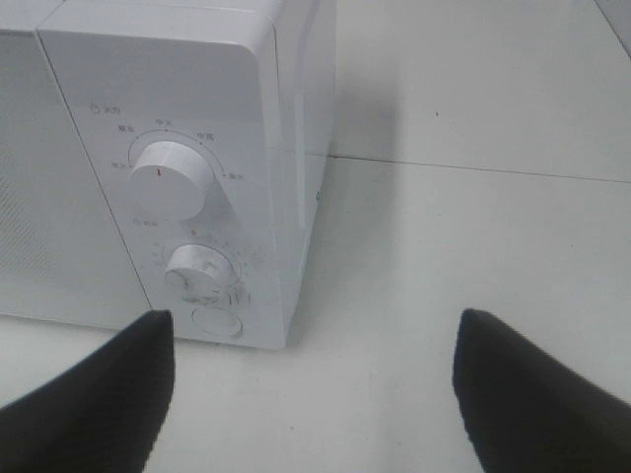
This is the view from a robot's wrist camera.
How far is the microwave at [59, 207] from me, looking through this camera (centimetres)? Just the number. 28.5
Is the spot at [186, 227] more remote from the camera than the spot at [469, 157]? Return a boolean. False
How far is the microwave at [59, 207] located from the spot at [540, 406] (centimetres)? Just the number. 27.6
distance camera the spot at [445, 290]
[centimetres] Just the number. 42.4
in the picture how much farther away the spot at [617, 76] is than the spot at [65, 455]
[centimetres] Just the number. 60.6
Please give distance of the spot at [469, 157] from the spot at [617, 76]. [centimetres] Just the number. 29.5
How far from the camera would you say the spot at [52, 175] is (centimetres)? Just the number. 26.7
